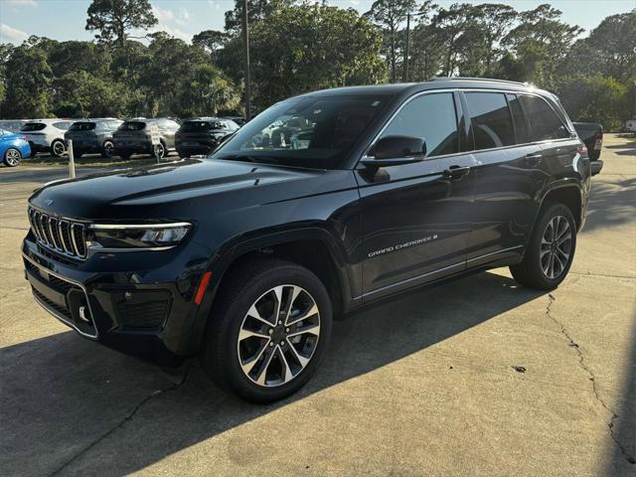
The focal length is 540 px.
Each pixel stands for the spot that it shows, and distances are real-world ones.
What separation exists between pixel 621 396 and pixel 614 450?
61 cm

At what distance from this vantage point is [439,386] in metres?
3.28

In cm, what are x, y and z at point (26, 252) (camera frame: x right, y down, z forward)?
(-178, 9, 328)

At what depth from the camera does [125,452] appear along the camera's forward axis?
2.63 meters

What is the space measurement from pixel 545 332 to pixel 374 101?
2.16 metres

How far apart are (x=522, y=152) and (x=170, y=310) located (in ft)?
10.4

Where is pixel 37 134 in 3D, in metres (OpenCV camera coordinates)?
(-11.12, -4.11, 21.28)

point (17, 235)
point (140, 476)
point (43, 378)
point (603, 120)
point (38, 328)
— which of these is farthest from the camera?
point (603, 120)

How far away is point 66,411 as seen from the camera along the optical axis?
2.98 meters

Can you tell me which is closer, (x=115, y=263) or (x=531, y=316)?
(x=115, y=263)

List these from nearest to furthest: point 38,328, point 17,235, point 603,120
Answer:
1. point 38,328
2. point 17,235
3. point 603,120

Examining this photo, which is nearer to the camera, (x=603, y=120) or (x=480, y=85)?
(x=480, y=85)

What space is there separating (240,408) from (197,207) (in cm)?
119

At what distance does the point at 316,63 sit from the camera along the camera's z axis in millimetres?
25031

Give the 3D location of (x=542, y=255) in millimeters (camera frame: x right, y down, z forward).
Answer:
(2009, 156, 4816)

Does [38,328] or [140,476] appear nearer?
[140,476]

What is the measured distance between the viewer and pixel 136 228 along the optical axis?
2582 millimetres

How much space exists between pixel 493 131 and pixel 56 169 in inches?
657

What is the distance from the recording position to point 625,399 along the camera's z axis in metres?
3.12

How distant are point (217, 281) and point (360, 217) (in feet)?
3.27

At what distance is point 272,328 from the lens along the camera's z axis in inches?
117

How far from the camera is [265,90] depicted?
25.9 meters

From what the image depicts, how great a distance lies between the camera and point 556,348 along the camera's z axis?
3799 millimetres
